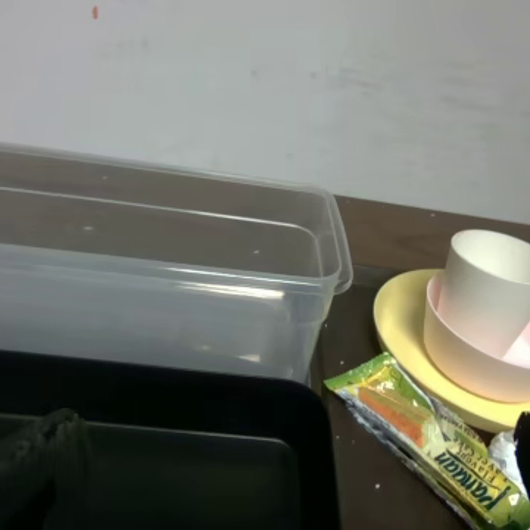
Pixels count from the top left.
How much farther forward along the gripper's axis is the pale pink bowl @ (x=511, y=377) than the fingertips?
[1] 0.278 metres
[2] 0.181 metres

2

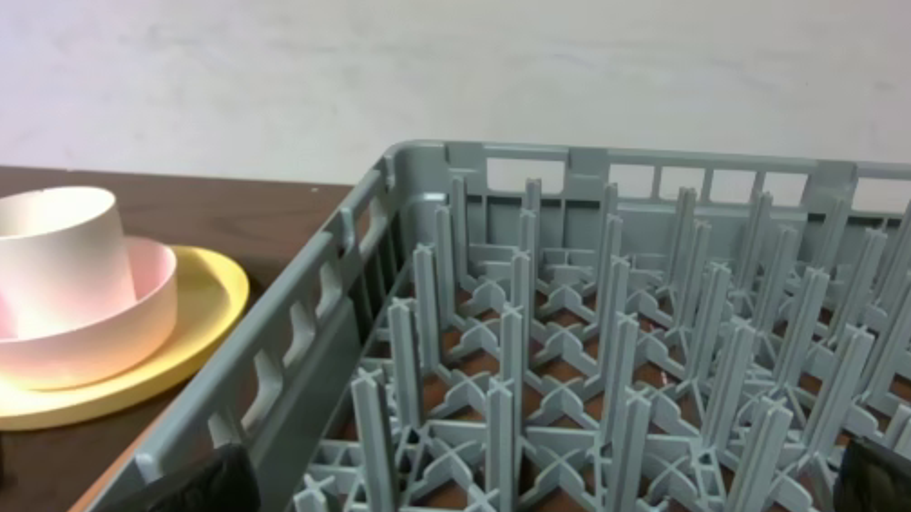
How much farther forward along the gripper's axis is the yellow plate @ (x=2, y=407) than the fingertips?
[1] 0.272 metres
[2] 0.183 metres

2

